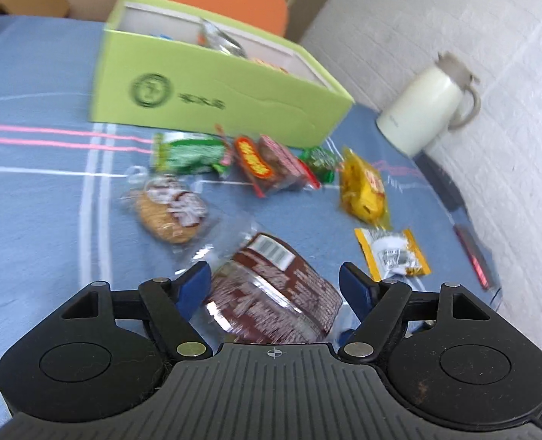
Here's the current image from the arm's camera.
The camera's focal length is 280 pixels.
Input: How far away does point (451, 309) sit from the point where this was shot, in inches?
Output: 2.8 inches.
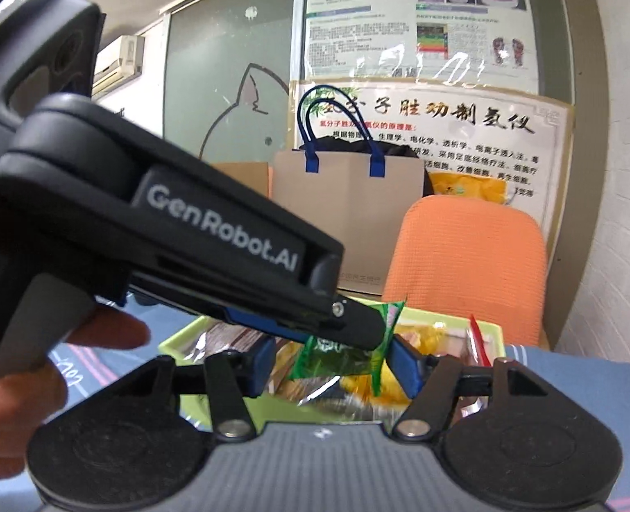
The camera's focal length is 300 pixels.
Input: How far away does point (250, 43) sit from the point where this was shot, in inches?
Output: 40.8 inches.
